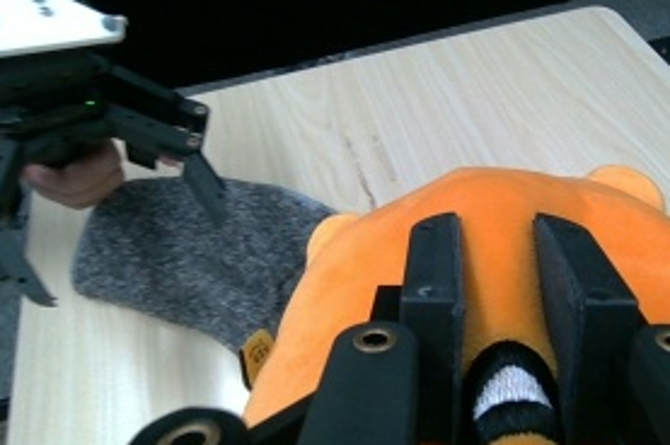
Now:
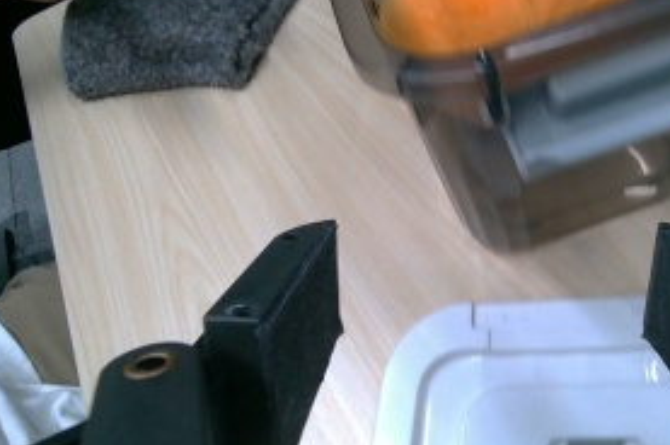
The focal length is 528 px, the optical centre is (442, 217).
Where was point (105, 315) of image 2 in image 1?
out of view
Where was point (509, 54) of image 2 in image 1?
out of view
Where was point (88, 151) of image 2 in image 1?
[72, 381]
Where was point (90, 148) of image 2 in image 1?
[76, 378]
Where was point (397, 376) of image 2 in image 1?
out of view
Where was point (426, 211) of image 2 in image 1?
out of view
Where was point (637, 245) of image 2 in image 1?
out of view
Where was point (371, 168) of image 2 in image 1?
out of view
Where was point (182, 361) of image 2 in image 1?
on the gripper
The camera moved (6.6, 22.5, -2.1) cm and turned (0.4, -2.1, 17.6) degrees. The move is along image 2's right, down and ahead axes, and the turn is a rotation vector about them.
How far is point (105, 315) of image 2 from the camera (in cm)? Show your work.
Same point in image 1: out of view, so can't triangulate
Depth by eye ~ 28.4 cm
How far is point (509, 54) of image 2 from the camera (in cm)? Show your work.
Same point in image 1: out of view, so can't triangulate
Depth by eye ~ 14.1 cm
